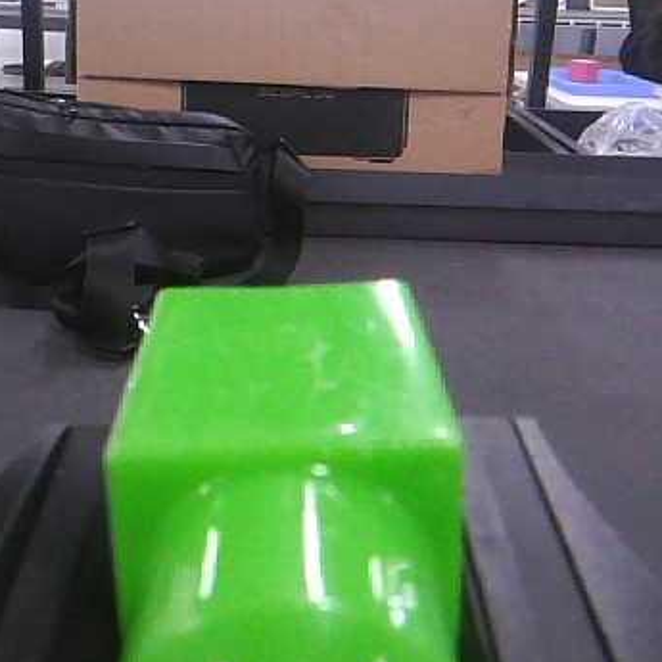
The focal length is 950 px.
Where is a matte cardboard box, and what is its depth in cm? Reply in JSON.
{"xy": [369, 64], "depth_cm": 96.5}
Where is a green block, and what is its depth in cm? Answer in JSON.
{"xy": [284, 461], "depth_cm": 8.1}
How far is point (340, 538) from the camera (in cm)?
7.7
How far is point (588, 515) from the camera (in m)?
0.091
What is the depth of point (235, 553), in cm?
7.6
